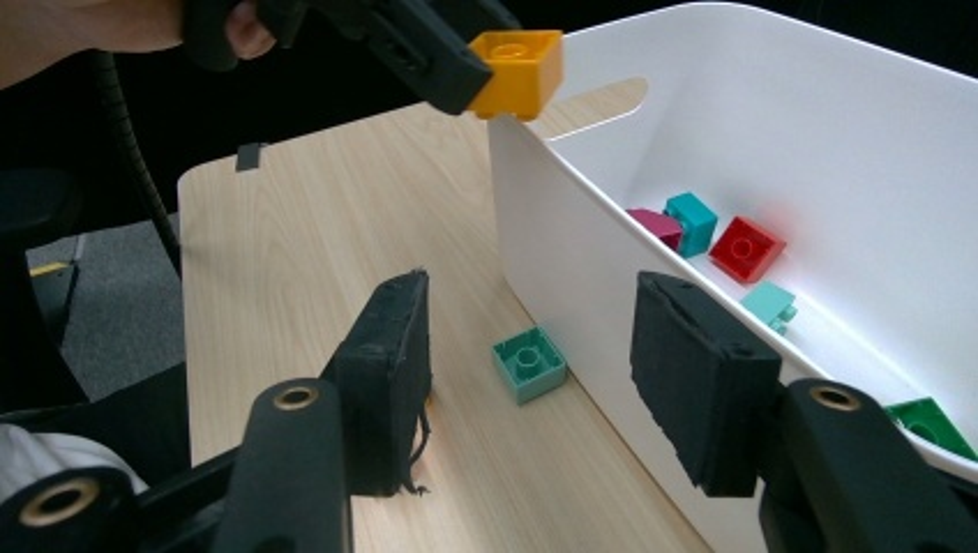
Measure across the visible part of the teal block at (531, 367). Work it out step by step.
Actual size ≈ 3.5 cm
Edge pixels: (517, 337), (543, 390)
Size in pixels = √((543 − 517)² + (390 − 337)²) = 59 px
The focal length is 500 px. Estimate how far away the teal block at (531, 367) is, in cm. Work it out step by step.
Depth = focal length × actual size / size in pixels = 500 × 3.5 / 59 = 29.7 cm
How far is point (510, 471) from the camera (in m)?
0.26
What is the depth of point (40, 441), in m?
0.32
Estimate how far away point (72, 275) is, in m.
1.25
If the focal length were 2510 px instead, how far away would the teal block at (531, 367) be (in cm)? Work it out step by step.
Depth = focal length × actual size / size in pixels = 2510 × 3.5 / 59 = 148.9 cm
